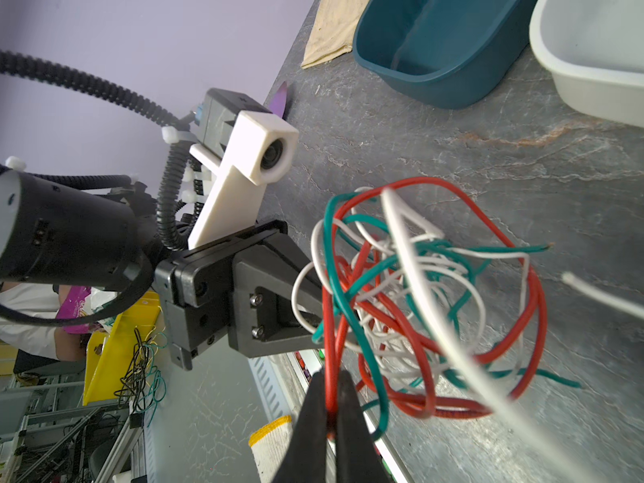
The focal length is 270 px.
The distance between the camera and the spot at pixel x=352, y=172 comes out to 34.1 cm.
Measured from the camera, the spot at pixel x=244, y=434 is 37.8 cm away.
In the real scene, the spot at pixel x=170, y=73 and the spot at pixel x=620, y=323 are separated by 67.9 cm, point to point.
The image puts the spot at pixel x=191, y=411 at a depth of 48.8 cm.
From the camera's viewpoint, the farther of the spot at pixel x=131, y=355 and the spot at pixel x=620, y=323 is the spot at pixel x=131, y=355.
